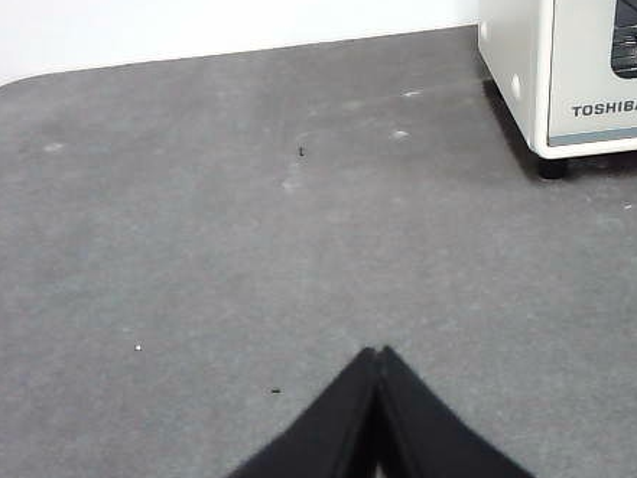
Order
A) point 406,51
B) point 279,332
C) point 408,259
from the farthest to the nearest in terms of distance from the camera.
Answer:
point 406,51 → point 408,259 → point 279,332

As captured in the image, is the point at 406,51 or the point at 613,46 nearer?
the point at 613,46

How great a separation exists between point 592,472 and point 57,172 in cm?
43.1

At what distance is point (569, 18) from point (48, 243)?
335 mm

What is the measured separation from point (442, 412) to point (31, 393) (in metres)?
0.267

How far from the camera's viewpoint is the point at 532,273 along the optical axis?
0.332 metres

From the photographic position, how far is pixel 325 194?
43.3 cm

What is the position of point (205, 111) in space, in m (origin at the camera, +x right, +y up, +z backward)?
(-0.098, 0.111, -0.583)

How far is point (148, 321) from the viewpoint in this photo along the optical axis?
13.69 inches

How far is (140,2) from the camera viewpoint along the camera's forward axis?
27.09 inches

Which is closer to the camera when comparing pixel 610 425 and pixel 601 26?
pixel 610 425

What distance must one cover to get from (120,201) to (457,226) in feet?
0.760

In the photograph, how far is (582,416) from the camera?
253 mm

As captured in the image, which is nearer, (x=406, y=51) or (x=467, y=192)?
(x=467, y=192)

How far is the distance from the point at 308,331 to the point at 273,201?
0.133 metres

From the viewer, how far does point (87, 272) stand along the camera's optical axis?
1.294 ft

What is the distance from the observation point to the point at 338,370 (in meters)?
0.297

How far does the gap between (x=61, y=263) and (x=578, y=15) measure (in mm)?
324

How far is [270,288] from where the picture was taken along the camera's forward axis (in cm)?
35.6

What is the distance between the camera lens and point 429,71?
594 millimetres

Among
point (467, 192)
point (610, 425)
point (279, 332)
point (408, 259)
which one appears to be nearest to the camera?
point (610, 425)

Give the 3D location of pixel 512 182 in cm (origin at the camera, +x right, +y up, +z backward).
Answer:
(12.4, 3.6, -41.2)

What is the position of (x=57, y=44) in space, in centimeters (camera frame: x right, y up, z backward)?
(-27.1, 20.4, -71.4)
